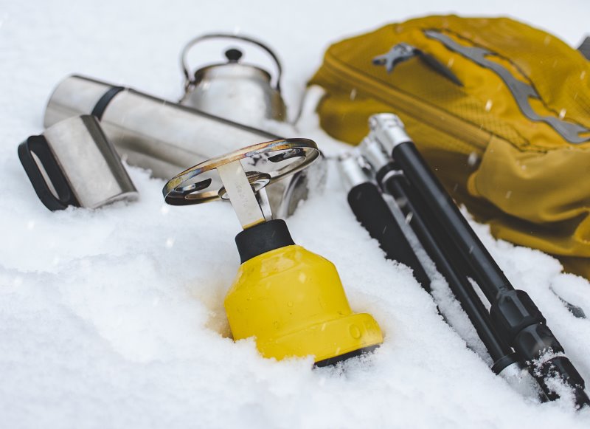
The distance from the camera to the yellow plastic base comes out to 52.2 centimeters.
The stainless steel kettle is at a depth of 82.9 centimeters.
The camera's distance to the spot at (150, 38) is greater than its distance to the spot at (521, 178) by 36.4 centimeters.
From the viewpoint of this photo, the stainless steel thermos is 71.9 centimeters away.
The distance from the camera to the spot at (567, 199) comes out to 65.3 centimeters.
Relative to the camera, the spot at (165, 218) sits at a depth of 66.4 centimeters.
